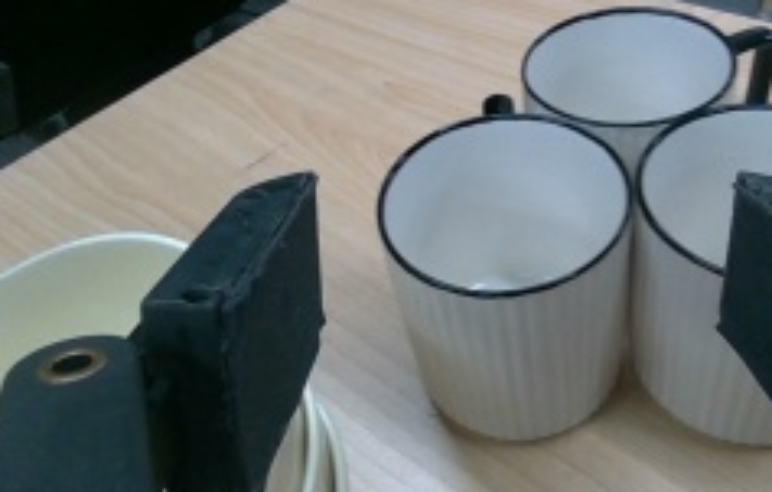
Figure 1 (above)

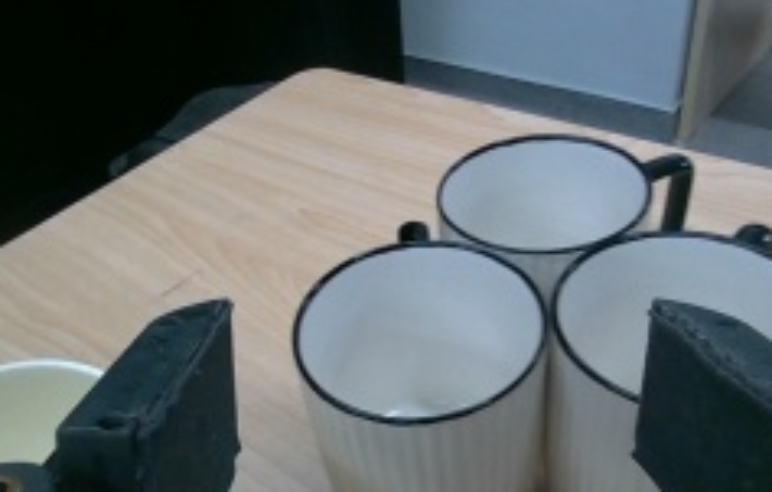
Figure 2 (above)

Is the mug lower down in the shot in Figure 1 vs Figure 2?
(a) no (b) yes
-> a
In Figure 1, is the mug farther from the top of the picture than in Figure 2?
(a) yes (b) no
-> b
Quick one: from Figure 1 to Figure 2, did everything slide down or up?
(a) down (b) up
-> a
